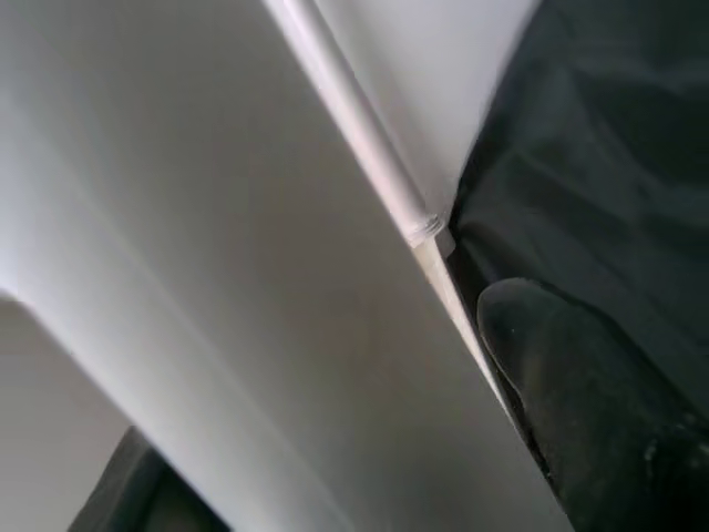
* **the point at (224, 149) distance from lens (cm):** 7.0
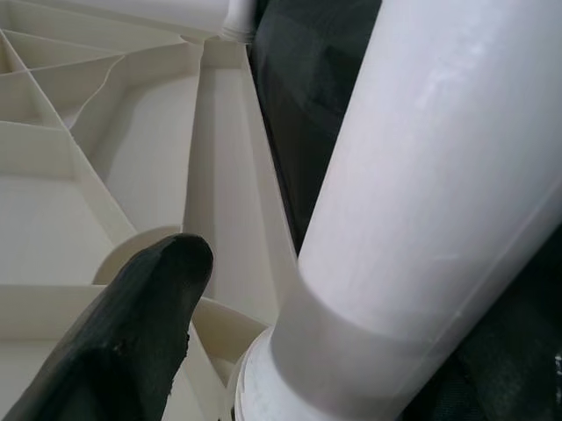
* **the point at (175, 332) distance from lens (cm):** 7.4
